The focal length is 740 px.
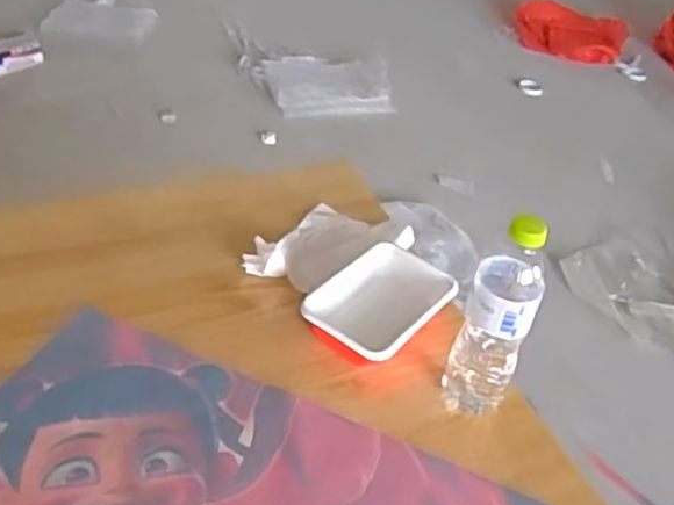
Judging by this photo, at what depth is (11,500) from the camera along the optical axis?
66.5 centimetres

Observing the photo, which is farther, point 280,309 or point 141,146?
point 141,146

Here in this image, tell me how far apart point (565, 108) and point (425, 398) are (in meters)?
1.975

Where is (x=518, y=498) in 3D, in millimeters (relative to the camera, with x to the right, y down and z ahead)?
(176, 237, 730)

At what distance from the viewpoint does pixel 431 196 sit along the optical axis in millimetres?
2047

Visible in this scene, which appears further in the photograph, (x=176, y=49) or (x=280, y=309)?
(x=176, y=49)

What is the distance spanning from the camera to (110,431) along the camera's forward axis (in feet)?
2.383

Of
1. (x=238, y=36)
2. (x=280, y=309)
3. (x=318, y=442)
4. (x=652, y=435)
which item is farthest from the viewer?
(x=238, y=36)

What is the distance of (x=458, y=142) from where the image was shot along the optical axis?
89.84 inches

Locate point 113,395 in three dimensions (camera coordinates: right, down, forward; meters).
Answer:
(-0.226, 0.143, 0.759)

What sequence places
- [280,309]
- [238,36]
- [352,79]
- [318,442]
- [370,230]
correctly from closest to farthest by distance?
[318,442] < [280,309] < [370,230] < [352,79] < [238,36]

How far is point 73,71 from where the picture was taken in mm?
2461

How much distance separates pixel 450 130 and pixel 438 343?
5.097 feet

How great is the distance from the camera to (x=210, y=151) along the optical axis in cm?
215.0

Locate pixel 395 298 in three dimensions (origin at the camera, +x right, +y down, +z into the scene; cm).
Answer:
(7.0, 5.4, 88.1)

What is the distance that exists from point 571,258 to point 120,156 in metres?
1.283

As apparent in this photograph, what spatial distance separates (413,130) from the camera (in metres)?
2.301

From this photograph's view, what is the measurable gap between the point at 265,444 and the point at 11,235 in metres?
0.413

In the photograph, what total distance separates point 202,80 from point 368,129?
23.83 inches

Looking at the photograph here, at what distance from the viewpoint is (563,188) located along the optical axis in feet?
6.999

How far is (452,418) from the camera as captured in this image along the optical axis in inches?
31.02

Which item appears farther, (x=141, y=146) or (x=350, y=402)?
(x=141, y=146)

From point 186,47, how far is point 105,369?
6.852 ft
